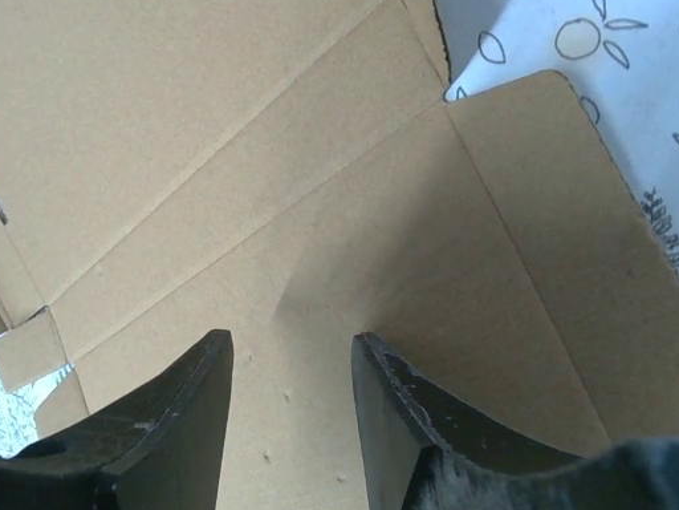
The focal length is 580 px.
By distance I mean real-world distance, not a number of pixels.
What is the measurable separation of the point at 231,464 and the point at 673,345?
0.131 metres

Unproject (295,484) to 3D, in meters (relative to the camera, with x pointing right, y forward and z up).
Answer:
(-0.014, 0.169, -0.069)

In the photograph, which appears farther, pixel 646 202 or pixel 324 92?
pixel 324 92

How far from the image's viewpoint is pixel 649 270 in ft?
0.379

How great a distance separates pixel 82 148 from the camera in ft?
0.683

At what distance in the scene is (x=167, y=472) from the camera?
77mm

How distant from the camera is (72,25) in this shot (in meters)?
0.202

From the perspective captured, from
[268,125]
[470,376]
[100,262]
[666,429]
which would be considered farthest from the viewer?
[100,262]

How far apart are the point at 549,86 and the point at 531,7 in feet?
0.058

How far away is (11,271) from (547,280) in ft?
0.761

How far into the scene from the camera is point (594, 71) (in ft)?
0.391

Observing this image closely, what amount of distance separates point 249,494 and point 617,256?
0.422ft

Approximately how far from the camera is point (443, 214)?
0.453ft

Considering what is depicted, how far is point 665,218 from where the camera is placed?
4.49 inches

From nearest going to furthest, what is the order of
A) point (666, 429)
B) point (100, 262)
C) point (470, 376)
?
point (666, 429) < point (470, 376) < point (100, 262)

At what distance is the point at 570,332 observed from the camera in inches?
4.89

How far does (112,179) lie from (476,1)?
13.5 centimetres

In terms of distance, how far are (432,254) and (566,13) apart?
0.189 feet

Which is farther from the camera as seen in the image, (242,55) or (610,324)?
(242,55)

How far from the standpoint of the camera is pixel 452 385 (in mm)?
140

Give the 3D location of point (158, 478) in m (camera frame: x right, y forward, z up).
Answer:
(-0.023, 0.071, -0.029)

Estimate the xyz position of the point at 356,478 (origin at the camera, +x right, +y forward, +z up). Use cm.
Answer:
(0.4, 15.7, -6.2)

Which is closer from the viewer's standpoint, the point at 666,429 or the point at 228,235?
the point at 666,429
